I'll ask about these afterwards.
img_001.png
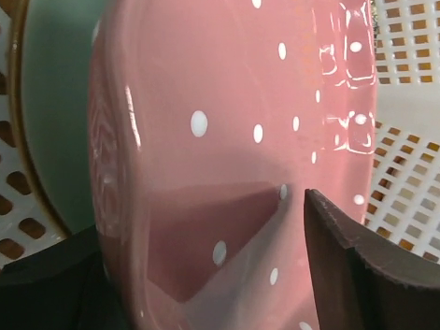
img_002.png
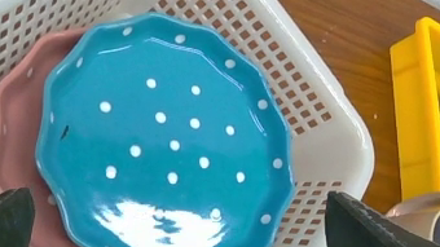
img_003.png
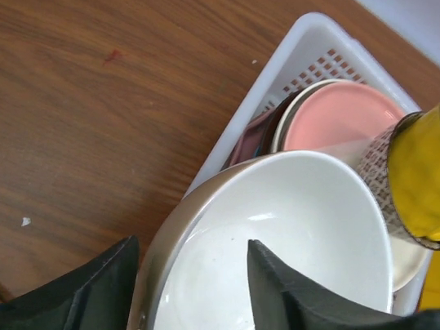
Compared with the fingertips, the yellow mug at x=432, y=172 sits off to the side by 16.5 centimetres right.
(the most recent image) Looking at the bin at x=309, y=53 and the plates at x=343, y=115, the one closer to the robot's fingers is the plates.
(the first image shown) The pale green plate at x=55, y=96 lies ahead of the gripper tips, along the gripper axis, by 1.5 centimetres.
